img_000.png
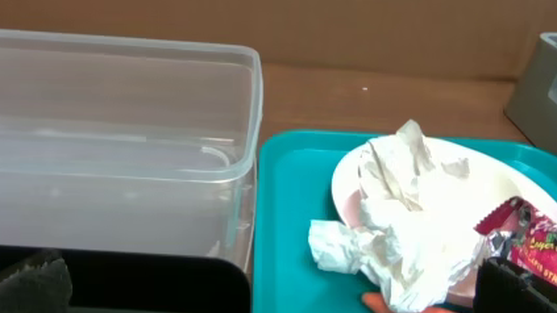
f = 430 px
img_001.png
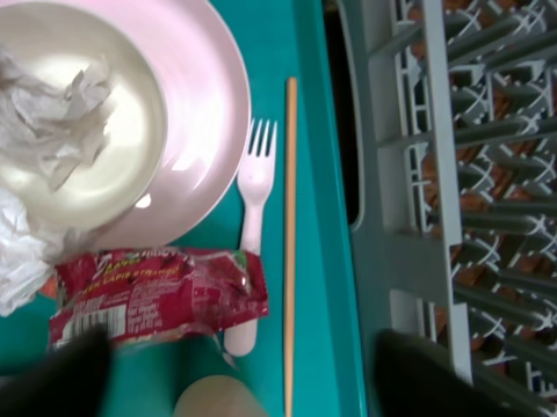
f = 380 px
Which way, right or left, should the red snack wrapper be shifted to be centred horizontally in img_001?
Right
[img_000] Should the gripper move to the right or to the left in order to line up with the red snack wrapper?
Right
